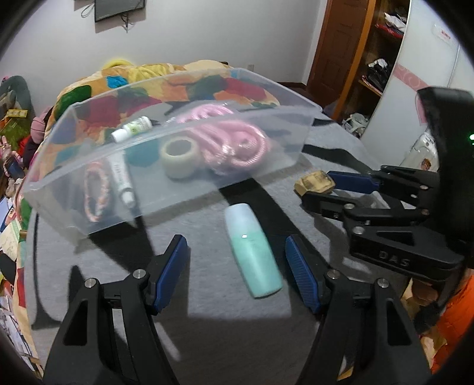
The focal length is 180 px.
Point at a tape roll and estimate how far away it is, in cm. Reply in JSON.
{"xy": [180, 154], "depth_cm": 11.6}
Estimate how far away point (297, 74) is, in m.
1.962
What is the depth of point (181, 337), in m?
0.085
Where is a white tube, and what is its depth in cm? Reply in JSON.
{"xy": [115, 159], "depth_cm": 9.1}
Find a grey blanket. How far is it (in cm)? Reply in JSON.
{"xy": [218, 334], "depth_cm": 8.9}
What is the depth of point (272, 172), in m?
0.187
